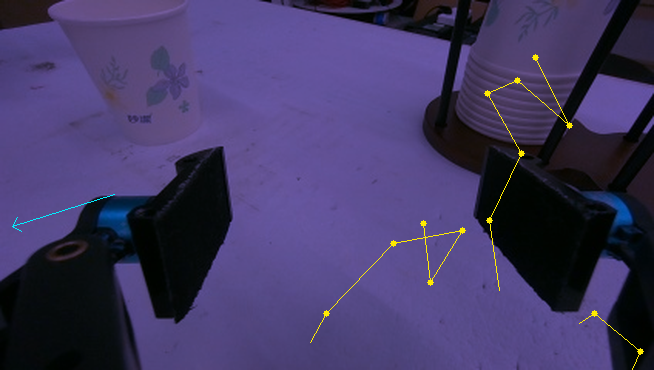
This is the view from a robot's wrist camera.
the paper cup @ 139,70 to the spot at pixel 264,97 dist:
105 mm
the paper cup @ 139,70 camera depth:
189 mm
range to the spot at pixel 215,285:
144 mm
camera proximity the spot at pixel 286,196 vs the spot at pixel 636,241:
the spot at pixel 636,241
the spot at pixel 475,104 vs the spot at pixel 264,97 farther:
the spot at pixel 264,97
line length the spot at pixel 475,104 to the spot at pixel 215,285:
183 mm
